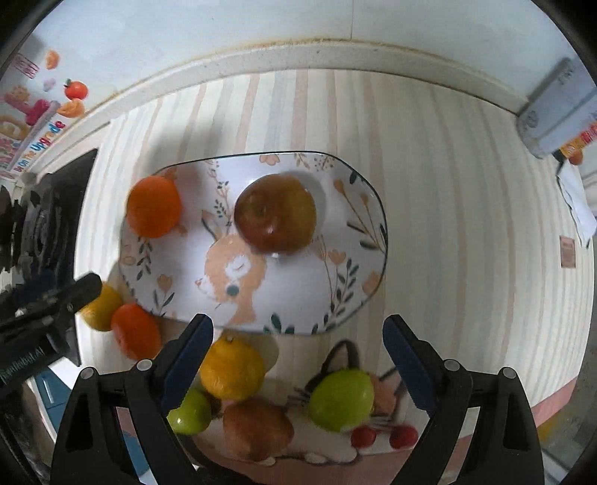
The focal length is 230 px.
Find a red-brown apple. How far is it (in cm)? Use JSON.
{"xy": [277, 213], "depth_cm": 15.5}
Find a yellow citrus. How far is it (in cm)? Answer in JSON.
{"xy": [231, 368], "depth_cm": 16.1}
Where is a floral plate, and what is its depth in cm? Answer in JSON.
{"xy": [284, 284], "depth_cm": 20.3}
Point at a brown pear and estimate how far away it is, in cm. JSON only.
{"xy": [258, 429], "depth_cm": 14.8}
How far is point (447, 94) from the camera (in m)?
0.21
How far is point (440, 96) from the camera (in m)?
0.21
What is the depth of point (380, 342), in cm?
19.6
